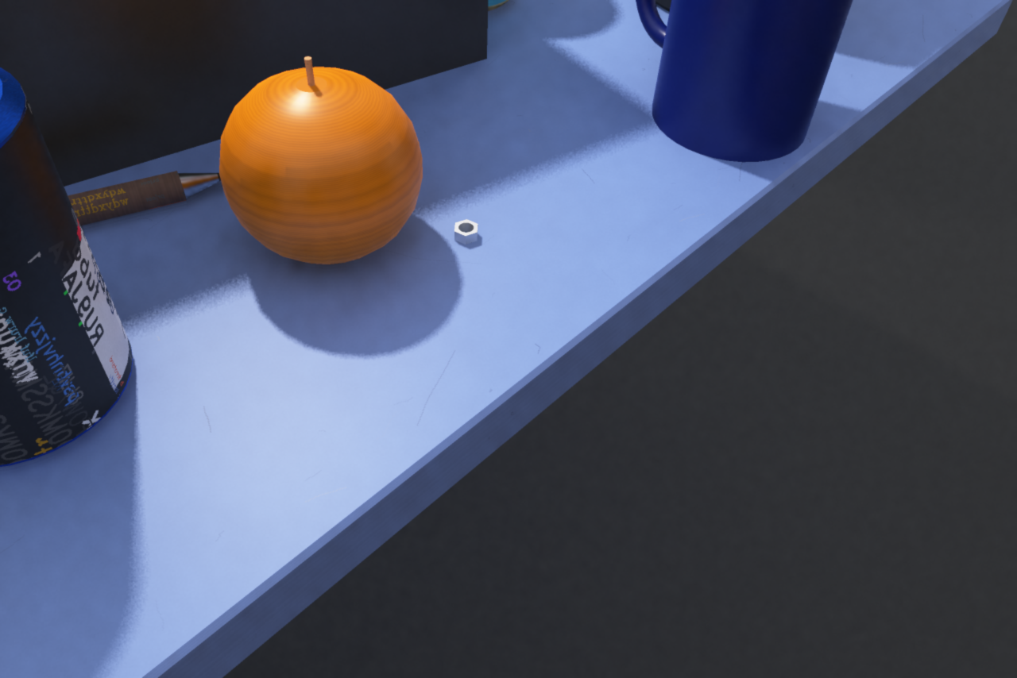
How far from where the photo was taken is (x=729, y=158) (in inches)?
15.96

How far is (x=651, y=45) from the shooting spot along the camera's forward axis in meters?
0.484

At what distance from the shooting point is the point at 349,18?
401mm

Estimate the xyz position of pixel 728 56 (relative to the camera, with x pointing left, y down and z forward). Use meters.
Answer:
(-0.098, -0.126, 0.371)

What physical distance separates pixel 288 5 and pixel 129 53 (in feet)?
0.239

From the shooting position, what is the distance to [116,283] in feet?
1.084

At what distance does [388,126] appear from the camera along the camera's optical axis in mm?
306

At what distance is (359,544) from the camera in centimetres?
27.5

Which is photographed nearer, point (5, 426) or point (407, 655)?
point (5, 426)

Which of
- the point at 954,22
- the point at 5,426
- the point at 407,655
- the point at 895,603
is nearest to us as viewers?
the point at 5,426

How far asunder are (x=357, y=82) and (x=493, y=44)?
188mm

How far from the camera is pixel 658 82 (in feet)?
1.375

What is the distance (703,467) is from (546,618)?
29.0 centimetres

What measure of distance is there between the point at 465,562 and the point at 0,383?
0.756 metres

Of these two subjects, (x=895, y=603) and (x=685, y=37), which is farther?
(x=895, y=603)

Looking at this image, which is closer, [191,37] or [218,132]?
[191,37]

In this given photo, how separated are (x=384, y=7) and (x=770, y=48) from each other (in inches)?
7.24

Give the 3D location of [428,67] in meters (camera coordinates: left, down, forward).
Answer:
(0.043, -0.145, 0.447)

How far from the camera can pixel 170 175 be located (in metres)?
0.358

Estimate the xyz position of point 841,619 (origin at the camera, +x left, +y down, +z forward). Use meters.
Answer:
(-0.369, 0.311, 0.923)

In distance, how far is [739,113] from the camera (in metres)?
0.388

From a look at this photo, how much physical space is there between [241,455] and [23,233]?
0.094m

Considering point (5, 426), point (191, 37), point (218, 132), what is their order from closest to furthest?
point (5, 426)
point (191, 37)
point (218, 132)
